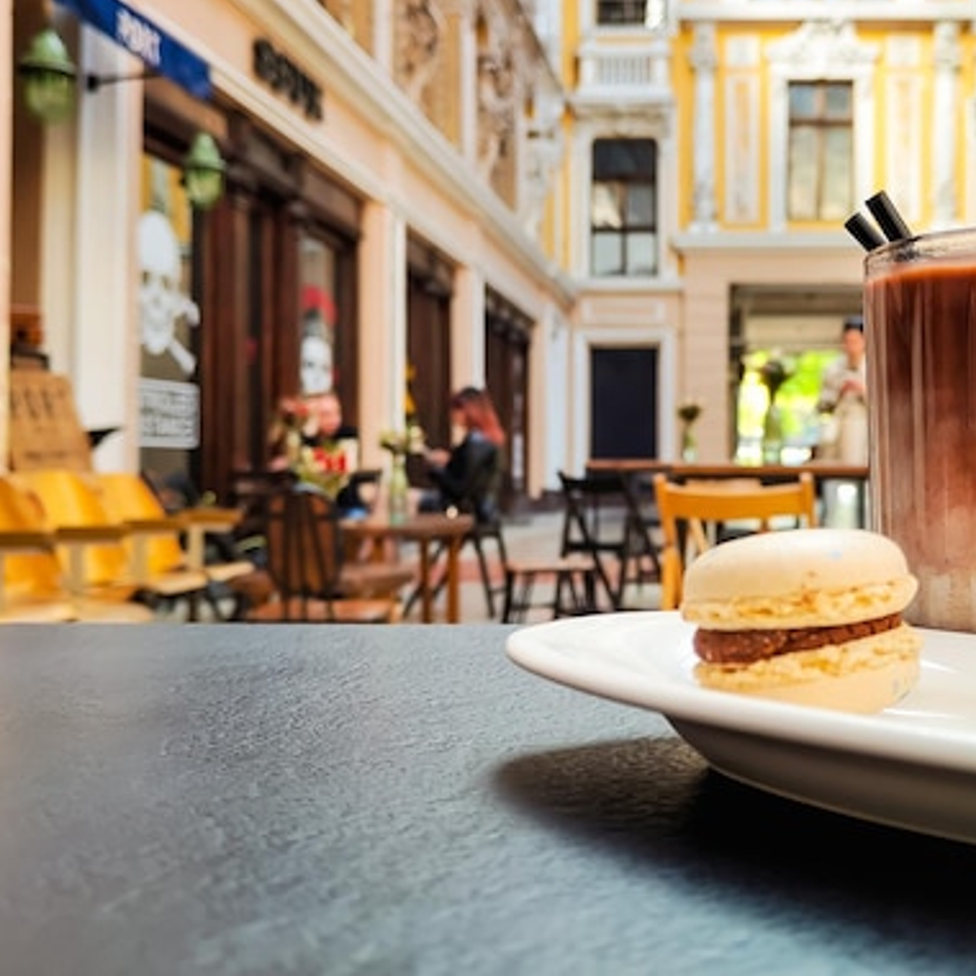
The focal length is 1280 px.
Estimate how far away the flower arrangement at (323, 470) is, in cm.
536.7
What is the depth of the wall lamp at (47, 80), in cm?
460.9
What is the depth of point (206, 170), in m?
5.984
